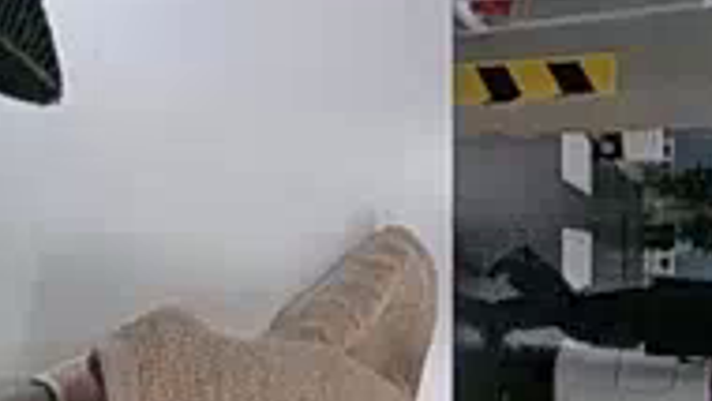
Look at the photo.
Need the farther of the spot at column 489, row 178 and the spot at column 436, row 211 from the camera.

The spot at column 489, row 178.

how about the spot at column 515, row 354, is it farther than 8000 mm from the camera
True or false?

False.

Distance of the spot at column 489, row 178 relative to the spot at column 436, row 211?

About 3788 mm.

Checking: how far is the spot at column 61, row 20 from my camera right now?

About 267 mm.

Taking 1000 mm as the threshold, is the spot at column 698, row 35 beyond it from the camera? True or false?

True.

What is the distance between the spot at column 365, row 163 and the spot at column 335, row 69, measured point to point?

About 61 mm.

